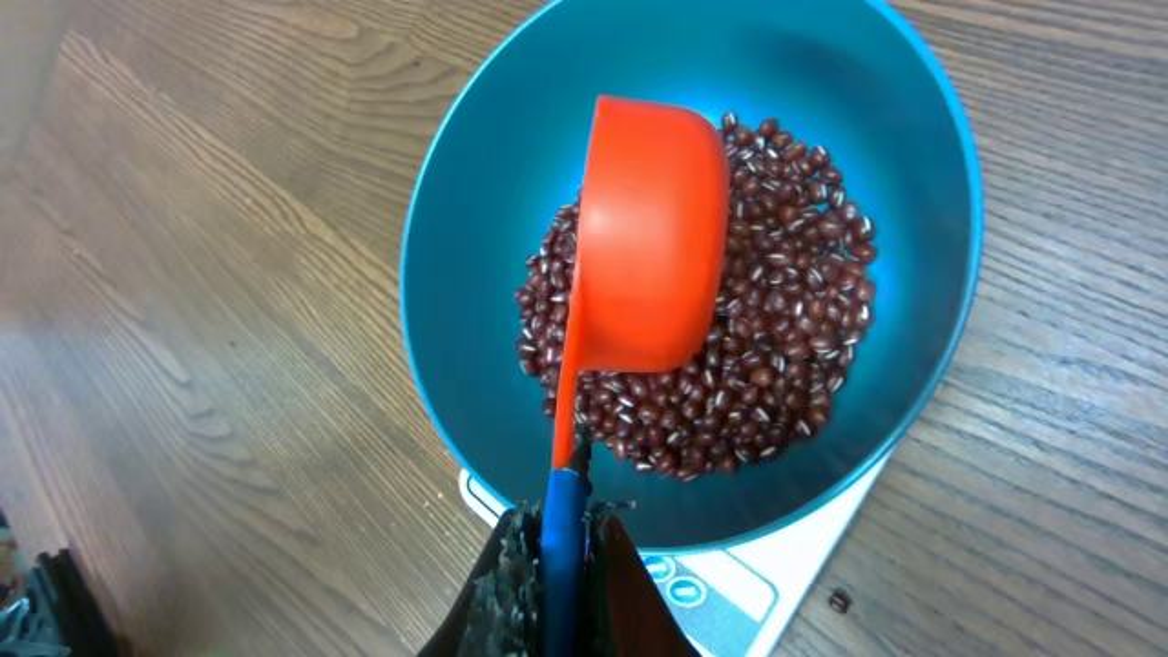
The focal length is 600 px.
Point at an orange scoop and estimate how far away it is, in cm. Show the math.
Position in the image: (650, 234)
Opposite edges: (574, 280), (714, 297)
Size in pixels = sqrt((714 - 574)^2 + (297 - 280)^2) = 141 px
Actual size: about 2.9 cm
Distance from the camera = focal length * actual size / size in pixels = 600 * 2.9 / 141 = 12.3 cm
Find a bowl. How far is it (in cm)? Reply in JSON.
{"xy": [825, 64], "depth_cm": 17.2}
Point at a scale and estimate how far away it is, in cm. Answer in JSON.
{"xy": [736, 586], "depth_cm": 21.6}
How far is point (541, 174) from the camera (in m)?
0.232
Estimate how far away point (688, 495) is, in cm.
18.0
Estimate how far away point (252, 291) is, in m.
0.415
